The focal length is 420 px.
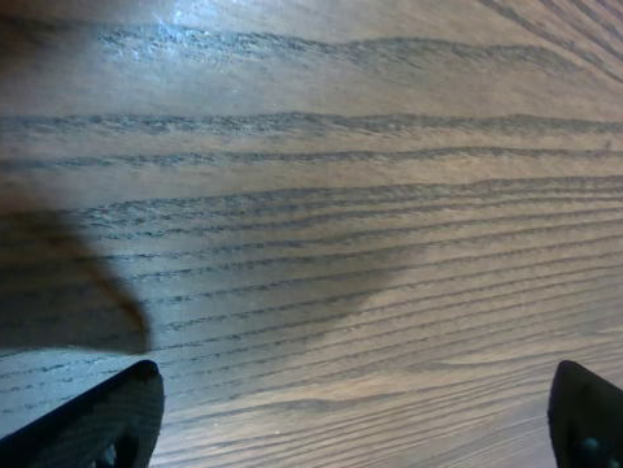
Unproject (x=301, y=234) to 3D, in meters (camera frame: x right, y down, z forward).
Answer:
(-0.002, 0.000, 0.109)

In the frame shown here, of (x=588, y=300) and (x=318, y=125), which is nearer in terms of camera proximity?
(x=318, y=125)

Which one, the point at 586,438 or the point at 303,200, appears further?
the point at 303,200

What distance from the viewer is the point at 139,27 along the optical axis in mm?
73

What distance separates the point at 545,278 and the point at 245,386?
13.7 cm

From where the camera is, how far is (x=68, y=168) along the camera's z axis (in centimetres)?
7.9

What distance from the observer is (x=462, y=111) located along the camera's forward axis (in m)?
0.112

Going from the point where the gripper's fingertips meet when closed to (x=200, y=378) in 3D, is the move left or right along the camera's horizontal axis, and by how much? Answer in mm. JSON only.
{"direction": "left", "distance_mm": 38}

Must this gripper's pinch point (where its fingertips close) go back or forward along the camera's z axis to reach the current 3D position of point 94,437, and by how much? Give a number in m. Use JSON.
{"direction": "back", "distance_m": 0.021}

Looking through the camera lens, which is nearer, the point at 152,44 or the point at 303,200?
the point at 152,44

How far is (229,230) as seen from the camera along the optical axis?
100 millimetres

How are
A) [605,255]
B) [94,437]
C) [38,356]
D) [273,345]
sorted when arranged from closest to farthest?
[94,437]
[38,356]
[273,345]
[605,255]

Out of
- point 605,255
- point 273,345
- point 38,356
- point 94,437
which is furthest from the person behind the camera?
point 605,255

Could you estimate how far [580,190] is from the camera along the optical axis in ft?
0.516

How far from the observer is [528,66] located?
0.115 m

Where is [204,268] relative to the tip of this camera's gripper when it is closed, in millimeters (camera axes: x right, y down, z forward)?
(-32, -26, 7)

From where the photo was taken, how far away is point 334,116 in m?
0.097

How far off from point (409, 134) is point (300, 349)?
0.071 metres

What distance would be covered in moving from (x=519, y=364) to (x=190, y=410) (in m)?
0.170

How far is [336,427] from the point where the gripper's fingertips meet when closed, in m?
0.078

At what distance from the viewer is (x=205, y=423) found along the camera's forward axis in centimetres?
12.8

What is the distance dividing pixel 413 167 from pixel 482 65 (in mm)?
32

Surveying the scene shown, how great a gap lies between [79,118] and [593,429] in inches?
4.25

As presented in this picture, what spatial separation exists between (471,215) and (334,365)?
0.068 meters

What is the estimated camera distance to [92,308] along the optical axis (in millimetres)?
95

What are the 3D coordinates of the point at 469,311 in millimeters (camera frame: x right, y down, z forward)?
(63, 31, 163)

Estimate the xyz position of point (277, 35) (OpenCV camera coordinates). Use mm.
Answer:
(-7, -39, 83)
